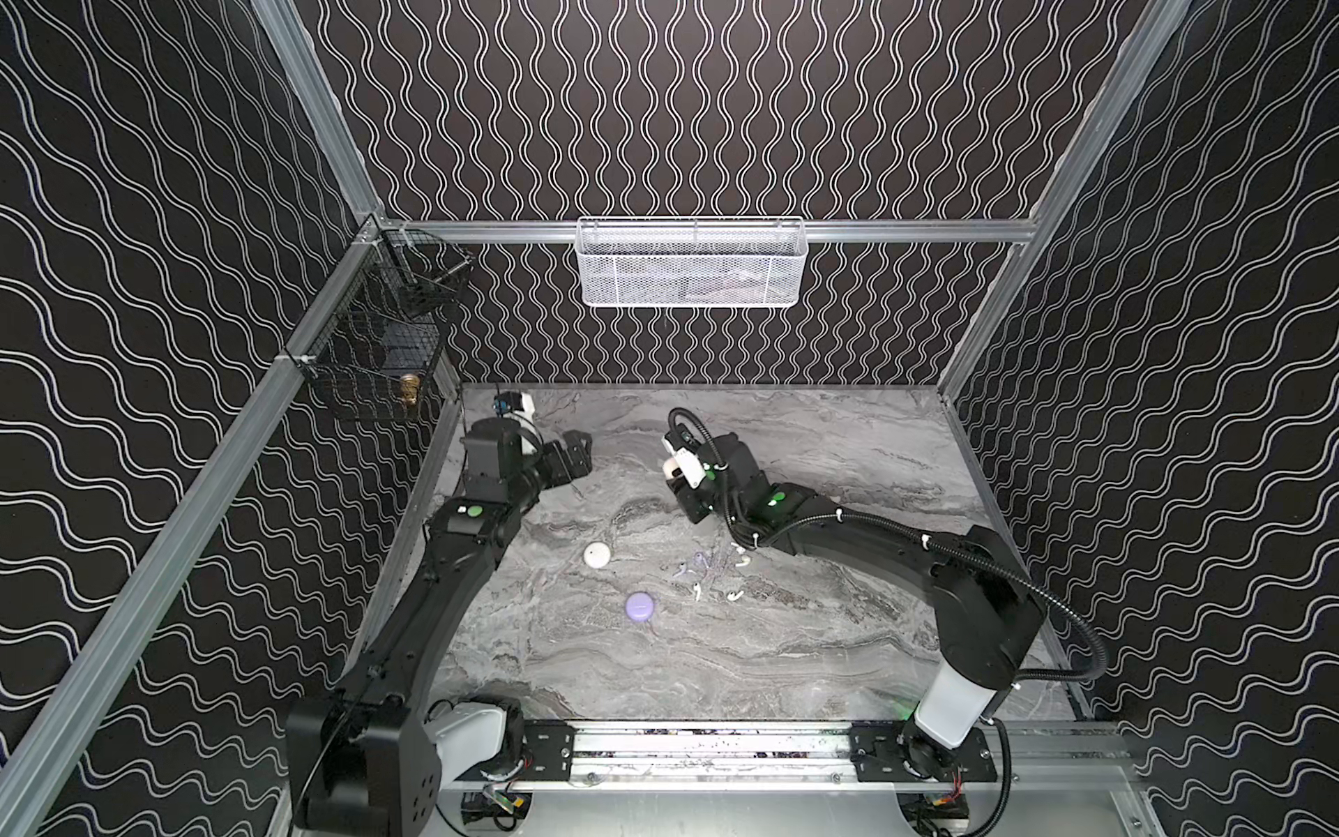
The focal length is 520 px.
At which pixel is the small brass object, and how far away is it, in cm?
(411, 382), 83.4 cm
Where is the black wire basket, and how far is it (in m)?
(376, 341), 0.943 m
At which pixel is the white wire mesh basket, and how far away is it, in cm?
(737, 268), 96.3 cm
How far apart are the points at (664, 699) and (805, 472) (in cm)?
52.4
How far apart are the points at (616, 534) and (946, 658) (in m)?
0.61
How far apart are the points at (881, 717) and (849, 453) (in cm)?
51.9
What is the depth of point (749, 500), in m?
0.67
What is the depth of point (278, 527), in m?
0.73
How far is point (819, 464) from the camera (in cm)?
109.2
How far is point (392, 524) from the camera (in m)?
1.03
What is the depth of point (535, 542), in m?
0.98
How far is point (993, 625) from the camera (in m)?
0.47
